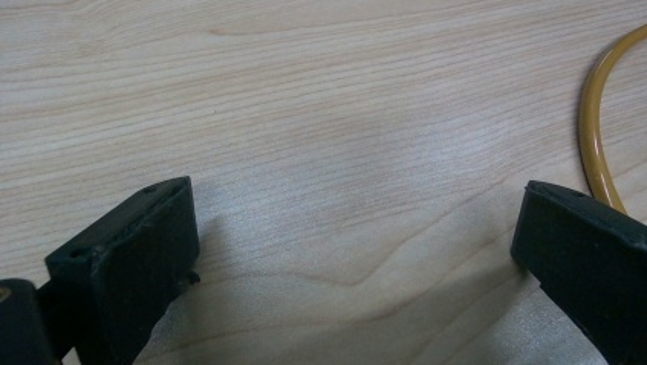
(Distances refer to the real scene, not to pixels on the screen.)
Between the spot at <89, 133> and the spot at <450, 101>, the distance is 150 mm.
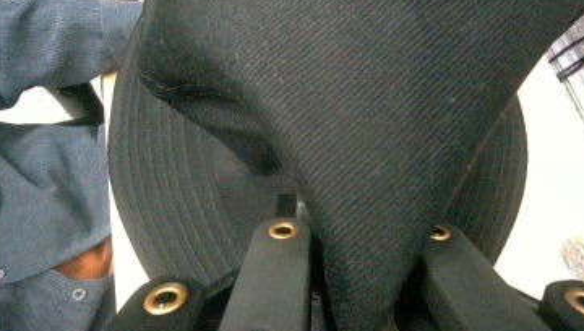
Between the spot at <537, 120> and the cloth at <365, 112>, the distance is 487 mm.
